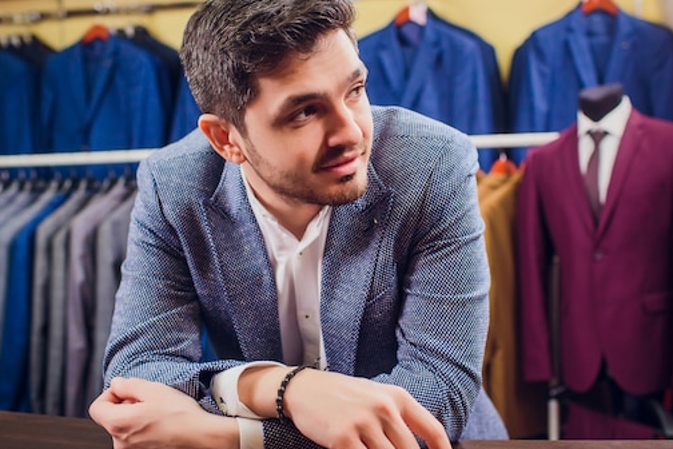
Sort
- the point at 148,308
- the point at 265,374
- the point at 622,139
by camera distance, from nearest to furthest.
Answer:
the point at 265,374
the point at 148,308
the point at 622,139

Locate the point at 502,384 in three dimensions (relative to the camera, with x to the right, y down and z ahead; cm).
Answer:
(51, 49, 210)

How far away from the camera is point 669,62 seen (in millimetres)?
2399

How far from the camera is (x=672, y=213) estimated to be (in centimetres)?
200

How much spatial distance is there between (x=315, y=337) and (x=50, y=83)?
2.35 metres

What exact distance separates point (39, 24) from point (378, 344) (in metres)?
2.96

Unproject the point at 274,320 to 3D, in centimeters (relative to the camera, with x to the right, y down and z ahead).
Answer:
(-11, 17, 120)

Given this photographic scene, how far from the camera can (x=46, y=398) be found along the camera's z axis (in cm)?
241

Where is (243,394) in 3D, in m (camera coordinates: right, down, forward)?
(-0.12, 0.23, 0.92)

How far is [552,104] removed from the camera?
8.32 feet

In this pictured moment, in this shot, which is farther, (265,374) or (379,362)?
(379,362)

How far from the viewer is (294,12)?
982 millimetres

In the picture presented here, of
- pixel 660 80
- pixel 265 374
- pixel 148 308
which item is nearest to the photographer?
pixel 265 374

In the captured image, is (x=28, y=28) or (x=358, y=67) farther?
(x=28, y=28)

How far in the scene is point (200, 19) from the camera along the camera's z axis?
106cm

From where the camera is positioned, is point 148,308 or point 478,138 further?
point 478,138

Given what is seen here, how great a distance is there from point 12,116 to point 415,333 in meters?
2.68

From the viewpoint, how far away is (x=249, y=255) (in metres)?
1.19

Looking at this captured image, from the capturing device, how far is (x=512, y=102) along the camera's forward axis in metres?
2.64

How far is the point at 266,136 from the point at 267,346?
1.26 feet

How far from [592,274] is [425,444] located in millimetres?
1398

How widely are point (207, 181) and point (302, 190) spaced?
252 mm

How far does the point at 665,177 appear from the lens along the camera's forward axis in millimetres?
1985
